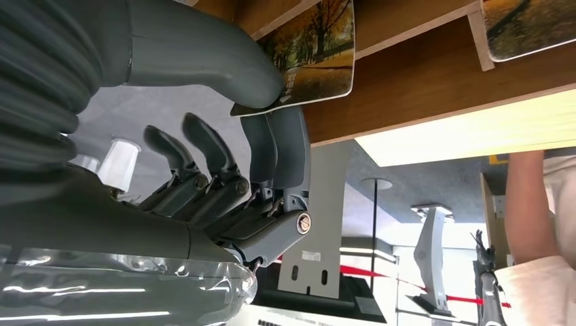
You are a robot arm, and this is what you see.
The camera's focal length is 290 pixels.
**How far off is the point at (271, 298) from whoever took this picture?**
About 67.8 cm

